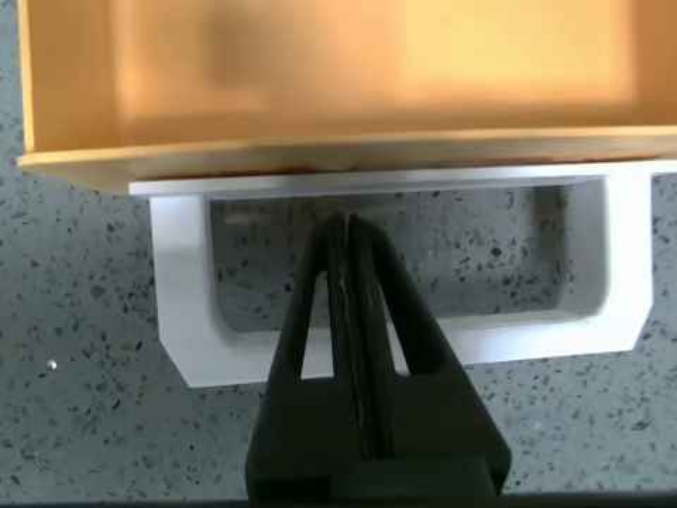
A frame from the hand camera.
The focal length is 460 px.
lens-to-drawer at (344, 71) distance (centimetres):
16
sensor-to-spot at pixel (389, 428) distance (centimetres):
8
range to the spot at pixel (605, 394) (centimetres):
18
nearer to lens (the spot at pixel (633, 41) / the spot at pixel (105, 402)):
spot at pixel (105, 402)
the spot at pixel (642, 472) camera distance (centimetres):
18
the spot at pixel (509, 33) range from camera (centimetres):
17
distance the spot at pixel (105, 402) to the drawer at (344, 71) (centimetres):
14
depth reading for the spot at pixel (175, 391) (centimetres):
15
